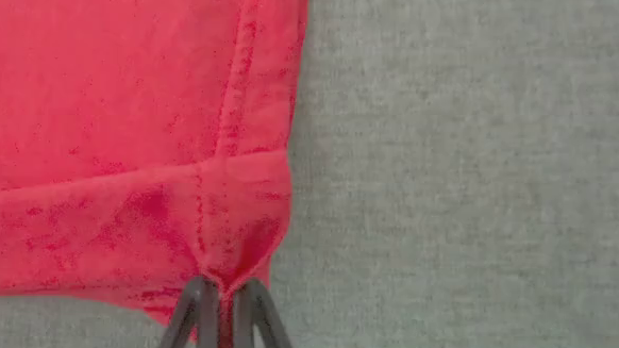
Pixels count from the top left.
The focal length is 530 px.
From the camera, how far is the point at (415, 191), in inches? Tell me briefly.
The point at (415, 191) appears at a camera distance of 5.7 inches.
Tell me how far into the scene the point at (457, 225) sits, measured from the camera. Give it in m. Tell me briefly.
From the lens, the point at (457, 225) is about 0.144 metres away.
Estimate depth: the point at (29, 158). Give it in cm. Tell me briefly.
In camera coordinates, the point at (29, 158) has a depth of 14.2 centimetres.
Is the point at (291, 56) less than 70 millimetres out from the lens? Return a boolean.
false
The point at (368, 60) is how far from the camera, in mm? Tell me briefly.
The range from the camera to the point at (368, 60) is 155 millimetres.
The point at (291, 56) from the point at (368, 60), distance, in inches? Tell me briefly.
The Euclidean distance from the point at (291, 56) to the point at (368, 60) measures 0.9 inches.
